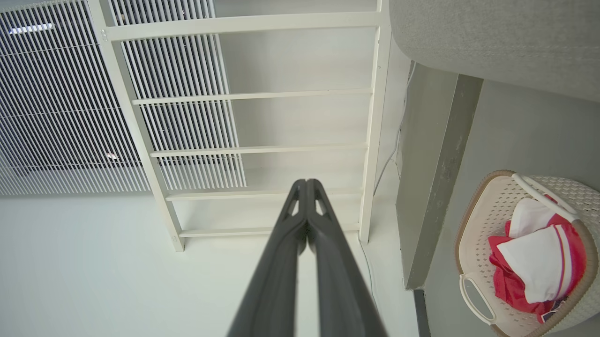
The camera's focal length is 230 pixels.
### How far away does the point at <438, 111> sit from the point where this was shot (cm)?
67.6 centimeters, roughly.

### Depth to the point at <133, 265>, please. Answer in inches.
Around 40.8 inches.

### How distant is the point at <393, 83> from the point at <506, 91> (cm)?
Roughly 44.4 centimeters in a straight line.

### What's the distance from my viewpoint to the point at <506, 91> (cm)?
About 51.3 centimeters.

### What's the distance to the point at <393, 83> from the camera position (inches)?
The depth is 36.0 inches.

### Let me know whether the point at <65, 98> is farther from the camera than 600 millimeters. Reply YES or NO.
YES.

